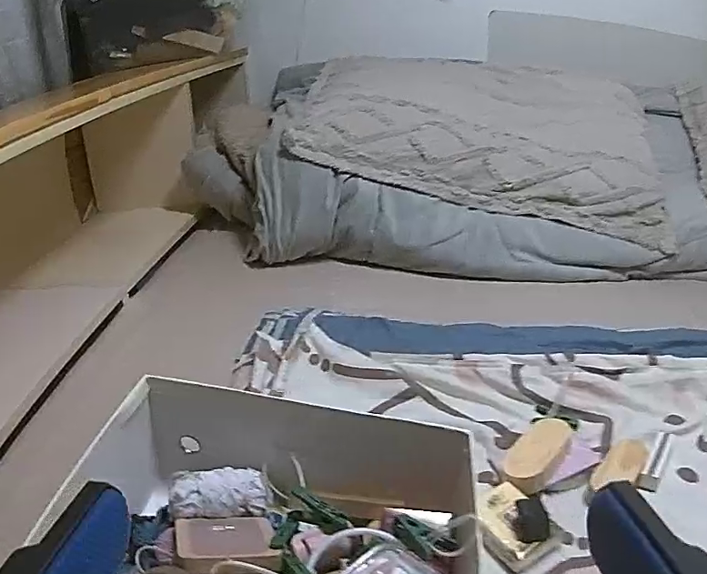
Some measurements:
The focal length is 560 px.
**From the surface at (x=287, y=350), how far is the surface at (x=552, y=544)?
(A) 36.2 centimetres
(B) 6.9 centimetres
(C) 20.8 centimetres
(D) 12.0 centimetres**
A

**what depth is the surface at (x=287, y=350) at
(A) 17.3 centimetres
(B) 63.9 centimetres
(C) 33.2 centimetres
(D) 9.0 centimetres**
B

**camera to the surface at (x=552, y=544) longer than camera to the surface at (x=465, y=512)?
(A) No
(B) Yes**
B

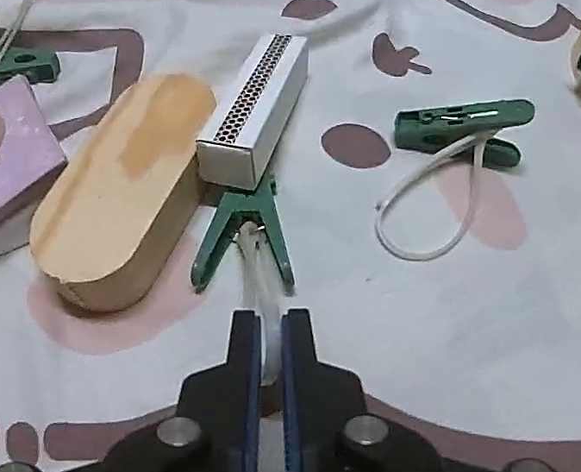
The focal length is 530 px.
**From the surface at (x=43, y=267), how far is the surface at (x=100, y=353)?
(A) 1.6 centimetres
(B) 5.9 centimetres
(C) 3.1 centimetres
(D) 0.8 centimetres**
C

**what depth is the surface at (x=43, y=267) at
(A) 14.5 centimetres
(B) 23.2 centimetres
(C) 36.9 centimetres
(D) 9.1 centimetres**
A

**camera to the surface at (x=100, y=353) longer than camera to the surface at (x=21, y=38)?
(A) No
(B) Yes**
A

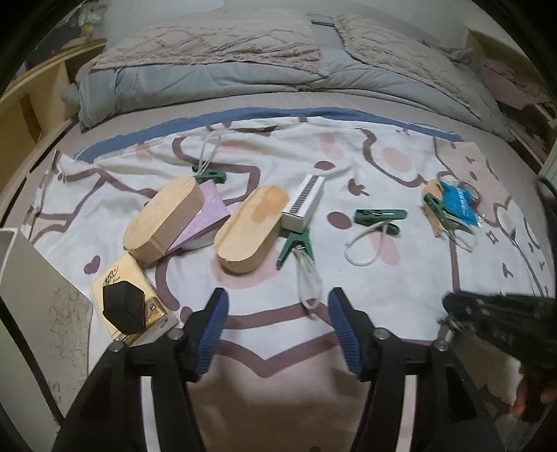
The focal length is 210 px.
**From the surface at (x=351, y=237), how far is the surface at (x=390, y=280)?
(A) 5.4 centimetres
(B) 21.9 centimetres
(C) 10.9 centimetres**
A

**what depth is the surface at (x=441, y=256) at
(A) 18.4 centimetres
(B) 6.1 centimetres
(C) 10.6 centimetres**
A

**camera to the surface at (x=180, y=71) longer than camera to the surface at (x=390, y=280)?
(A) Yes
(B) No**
A

